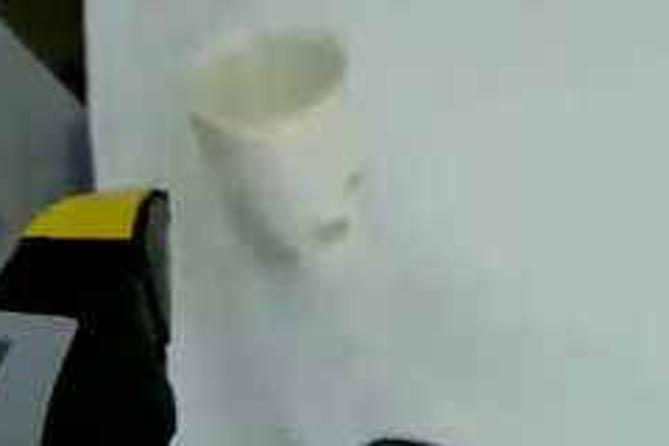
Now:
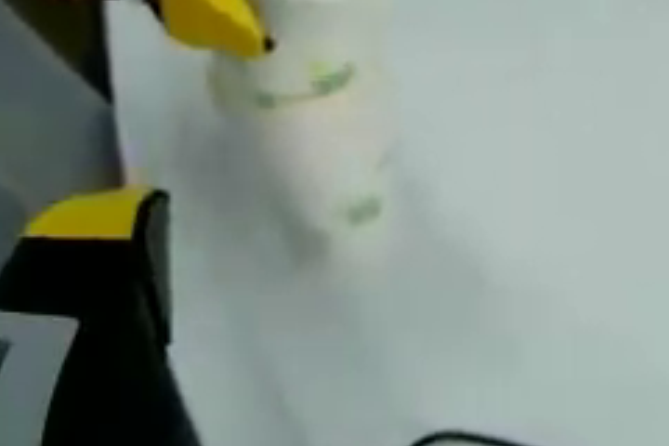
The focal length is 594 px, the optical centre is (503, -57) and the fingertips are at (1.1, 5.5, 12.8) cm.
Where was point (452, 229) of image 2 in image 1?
[431, 241]
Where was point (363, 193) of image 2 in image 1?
[332, 212]
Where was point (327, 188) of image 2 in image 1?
[298, 204]
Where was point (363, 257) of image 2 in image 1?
[334, 274]
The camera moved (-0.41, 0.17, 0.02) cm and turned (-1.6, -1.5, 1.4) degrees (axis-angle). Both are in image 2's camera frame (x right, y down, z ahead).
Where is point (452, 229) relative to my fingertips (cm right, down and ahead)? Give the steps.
Same point in image 1: (431, 241)
Lens distortion: too large to triangulate
Depth by eye ≈ 27.2 cm
Right of the camera ≈ -2.5 cm
Down from the camera ≈ 14.4 cm
Offset = (right, down, depth) - fingertips = (-2.5, 14.4, 27.2) - (1.1, 5.5, 12.8) = (-3.6, 8.9, 14.4) cm
Is that point where the fingertips would close? no
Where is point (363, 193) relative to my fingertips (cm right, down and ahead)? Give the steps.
Same point in image 1: (332, 212)
Lens distortion: too large to triangulate
Depth by eye ≈ 23.8 cm
Right of the camera ≈ -6.1 cm
Down from the camera ≈ 11.0 cm
Offset = (right, down, depth) - fingertips = (-6.1, 11.0, 23.8) - (1.1, 5.5, 12.8) = (-7.2, 5.5, 11.0) cm
Is that point where the fingertips would close? no
